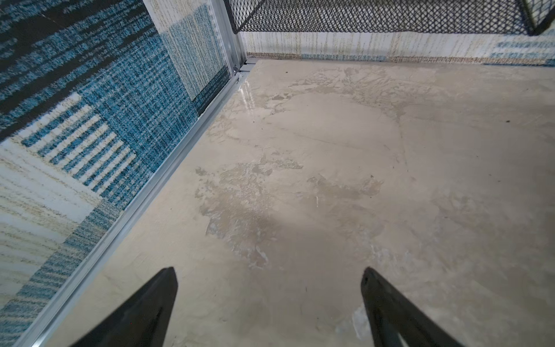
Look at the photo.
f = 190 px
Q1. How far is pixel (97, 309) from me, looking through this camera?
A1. roughly 17.4 cm

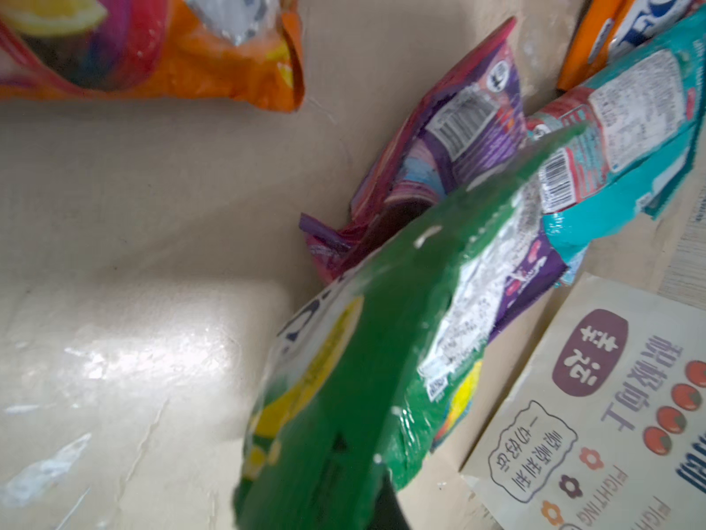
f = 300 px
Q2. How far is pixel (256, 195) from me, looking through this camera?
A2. roughly 11.4 cm

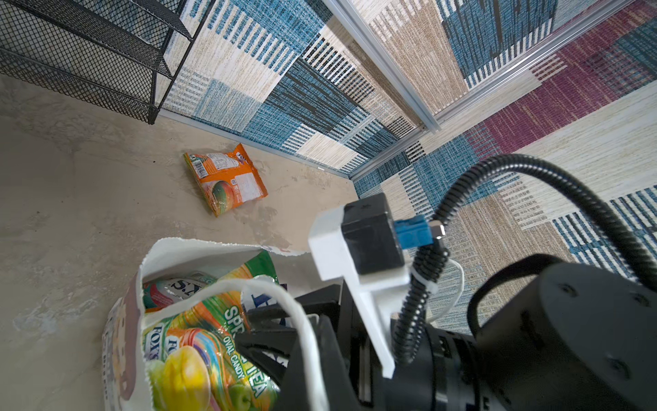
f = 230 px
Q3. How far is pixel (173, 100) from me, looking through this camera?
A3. roughly 51.2 cm

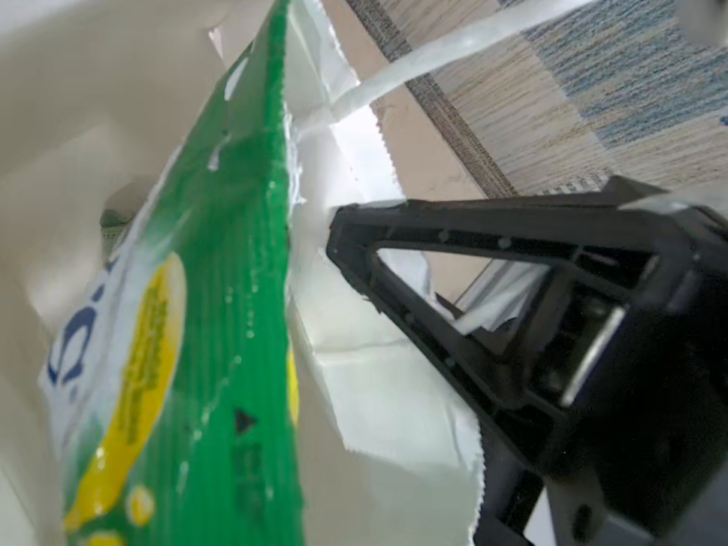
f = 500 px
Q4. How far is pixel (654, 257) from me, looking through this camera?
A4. roughly 13.0 cm

